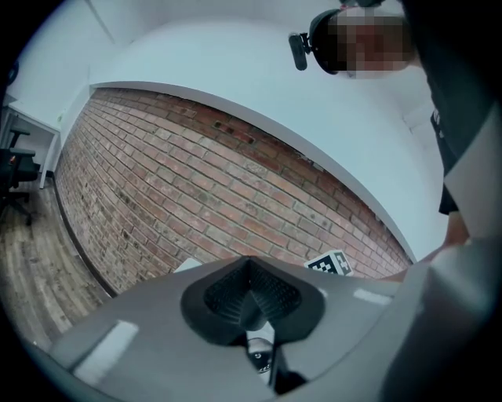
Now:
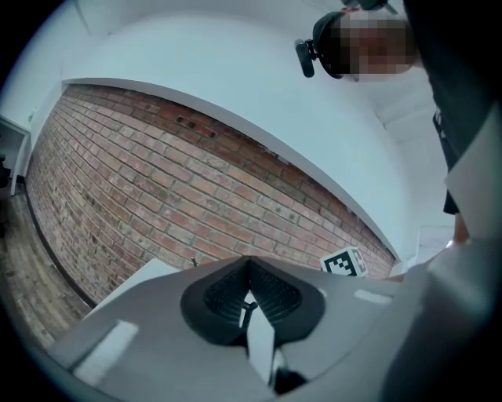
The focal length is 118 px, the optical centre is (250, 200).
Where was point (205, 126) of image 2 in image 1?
[243, 131]
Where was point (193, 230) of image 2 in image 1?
[231, 232]
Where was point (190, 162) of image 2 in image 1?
[230, 167]
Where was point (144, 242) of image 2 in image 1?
[181, 241]
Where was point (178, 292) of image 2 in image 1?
on the gripper
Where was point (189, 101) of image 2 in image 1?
[228, 107]
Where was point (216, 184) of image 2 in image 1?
[255, 189]
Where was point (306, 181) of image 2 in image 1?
[339, 189]
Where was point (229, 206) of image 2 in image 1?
[267, 210]
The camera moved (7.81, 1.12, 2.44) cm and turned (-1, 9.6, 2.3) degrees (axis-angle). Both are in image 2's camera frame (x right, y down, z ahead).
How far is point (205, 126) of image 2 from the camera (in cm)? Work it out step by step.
Same point in image 1: (243, 131)
Lens distortion: too large to triangulate
Estimated depth: about 49.0 cm
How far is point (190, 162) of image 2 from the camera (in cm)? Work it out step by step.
Same point in image 1: (230, 167)
Lens distortion: too large to triangulate
Estimated depth: about 47.1 cm
